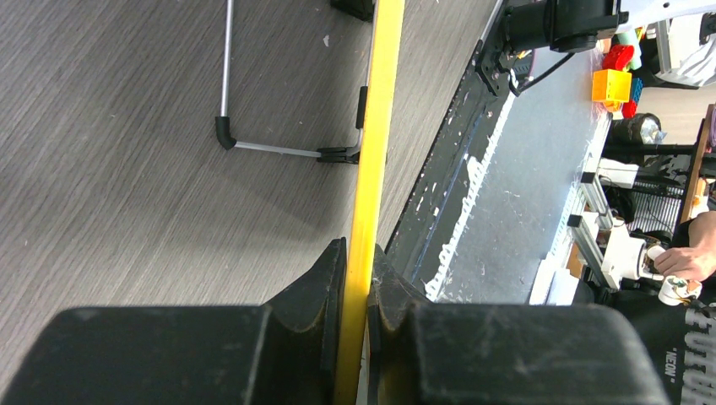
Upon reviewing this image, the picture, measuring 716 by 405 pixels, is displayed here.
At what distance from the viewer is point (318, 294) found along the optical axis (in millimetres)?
90

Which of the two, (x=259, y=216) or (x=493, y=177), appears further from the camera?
(x=493, y=177)

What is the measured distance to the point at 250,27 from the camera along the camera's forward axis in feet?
0.959

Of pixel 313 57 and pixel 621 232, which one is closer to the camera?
pixel 313 57

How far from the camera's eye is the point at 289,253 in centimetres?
34.3

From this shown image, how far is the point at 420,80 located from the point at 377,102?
375mm

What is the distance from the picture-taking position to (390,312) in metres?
0.077

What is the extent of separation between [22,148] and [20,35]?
63 mm

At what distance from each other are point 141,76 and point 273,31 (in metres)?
0.113

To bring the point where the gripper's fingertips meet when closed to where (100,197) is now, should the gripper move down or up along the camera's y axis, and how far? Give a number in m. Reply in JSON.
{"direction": "up", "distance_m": 0.022}

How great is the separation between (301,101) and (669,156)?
12.517 ft

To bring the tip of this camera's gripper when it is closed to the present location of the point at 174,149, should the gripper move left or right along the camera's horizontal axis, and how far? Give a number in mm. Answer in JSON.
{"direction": "left", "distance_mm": 132}

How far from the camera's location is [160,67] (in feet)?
0.831

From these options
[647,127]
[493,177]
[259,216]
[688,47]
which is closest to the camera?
[259,216]

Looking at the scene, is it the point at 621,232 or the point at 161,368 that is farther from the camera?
the point at 621,232

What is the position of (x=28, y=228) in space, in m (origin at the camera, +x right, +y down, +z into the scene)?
(-0.198, 0.014, 0.217)

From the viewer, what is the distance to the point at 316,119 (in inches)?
13.57

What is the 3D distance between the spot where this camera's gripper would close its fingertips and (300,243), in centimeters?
20.9

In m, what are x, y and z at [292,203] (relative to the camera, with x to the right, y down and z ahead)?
(-0.061, -0.001, 0.339)

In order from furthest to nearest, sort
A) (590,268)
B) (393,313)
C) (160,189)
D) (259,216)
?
1. (590,268)
2. (259,216)
3. (160,189)
4. (393,313)

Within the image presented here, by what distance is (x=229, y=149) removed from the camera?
293mm

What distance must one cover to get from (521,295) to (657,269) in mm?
502

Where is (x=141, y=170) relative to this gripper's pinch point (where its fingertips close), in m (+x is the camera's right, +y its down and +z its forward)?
(-0.149, -0.042, 0.104)

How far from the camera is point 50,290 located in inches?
8.98

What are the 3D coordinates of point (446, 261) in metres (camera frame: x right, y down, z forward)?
(0.125, 0.080, 0.516)

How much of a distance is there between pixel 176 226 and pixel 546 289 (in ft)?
2.393

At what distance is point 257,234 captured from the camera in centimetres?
31.9
